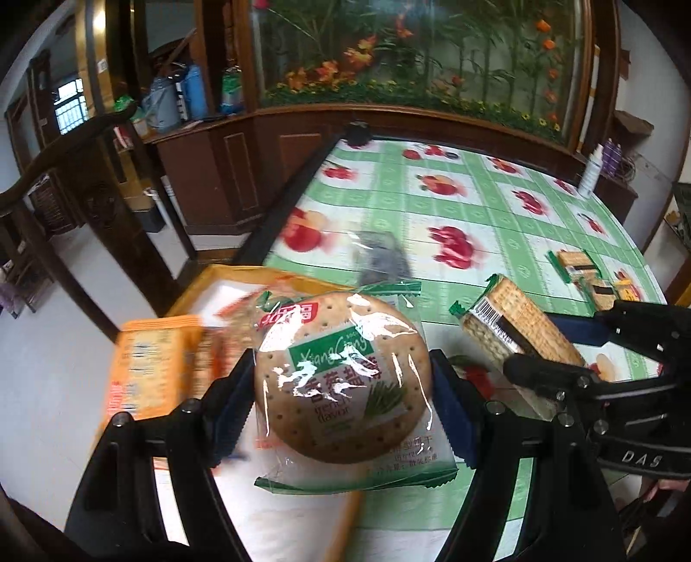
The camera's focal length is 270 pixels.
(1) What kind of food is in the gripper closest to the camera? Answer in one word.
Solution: Cracker
(2) What is the distance between the camera and the spot at [258, 471]?
Solution: Roughly 15.1 centimetres from the viewpoint.
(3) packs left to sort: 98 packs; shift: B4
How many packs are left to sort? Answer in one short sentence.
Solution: There are 98 packs left to sort.
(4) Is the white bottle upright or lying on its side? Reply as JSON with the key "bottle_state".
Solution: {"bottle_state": "upright"}
(5) The spot at [523, 259] nearer to the lens than the spot at [264, 347]? Return a boolean.
Solution: False
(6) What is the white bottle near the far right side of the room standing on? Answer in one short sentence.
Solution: The white bottle is standing on the table with the green and white cloth.
(7) What's nearer the camera in this picture, the round cracker pack seen at [343, 381] or the spot at [209, 437]?
Solution: The spot at [209, 437] is nearer the lens.
(8) What distance is the green fruit-print tablecloth seen at [475, 208] from the camera at?
Solution: Approximately 39.4 centimetres.
